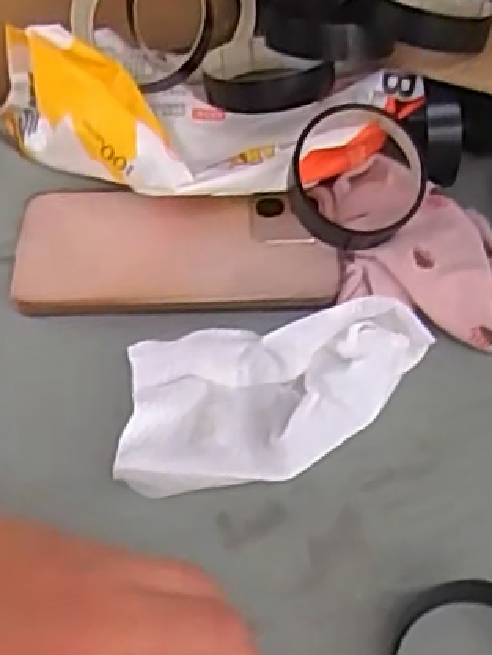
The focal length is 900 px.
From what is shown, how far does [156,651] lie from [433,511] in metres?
0.15

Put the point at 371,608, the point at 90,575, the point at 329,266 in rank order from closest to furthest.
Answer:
the point at 90,575 < the point at 371,608 < the point at 329,266

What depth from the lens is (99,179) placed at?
506 mm

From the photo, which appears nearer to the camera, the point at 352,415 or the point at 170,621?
the point at 170,621

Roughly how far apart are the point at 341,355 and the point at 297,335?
0.02 metres

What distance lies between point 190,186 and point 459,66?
148 mm

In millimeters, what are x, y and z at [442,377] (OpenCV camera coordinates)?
(95, 24, 426)

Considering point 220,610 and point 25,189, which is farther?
point 25,189

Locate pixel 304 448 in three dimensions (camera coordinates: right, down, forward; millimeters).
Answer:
(25, 53, 387)

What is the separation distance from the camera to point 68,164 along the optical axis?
0.48m

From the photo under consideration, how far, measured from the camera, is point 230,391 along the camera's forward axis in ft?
1.36

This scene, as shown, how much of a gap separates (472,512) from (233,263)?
0.18 meters

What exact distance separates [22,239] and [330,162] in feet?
0.55

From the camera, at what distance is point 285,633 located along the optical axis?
35.7 centimetres

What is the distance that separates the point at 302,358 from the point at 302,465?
5.4 centimetres

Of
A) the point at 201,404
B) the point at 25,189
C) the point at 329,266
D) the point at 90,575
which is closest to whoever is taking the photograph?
the point at 90,575

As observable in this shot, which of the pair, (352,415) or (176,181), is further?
(176,181)

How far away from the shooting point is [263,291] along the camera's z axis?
18.12 inches

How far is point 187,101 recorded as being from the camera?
0.48 m

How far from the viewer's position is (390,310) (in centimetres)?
40.2

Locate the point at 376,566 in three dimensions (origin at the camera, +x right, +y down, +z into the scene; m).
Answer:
(0.056, 0.102, 0.375)

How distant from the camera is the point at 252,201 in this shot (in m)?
0.48

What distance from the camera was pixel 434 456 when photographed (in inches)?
15.89
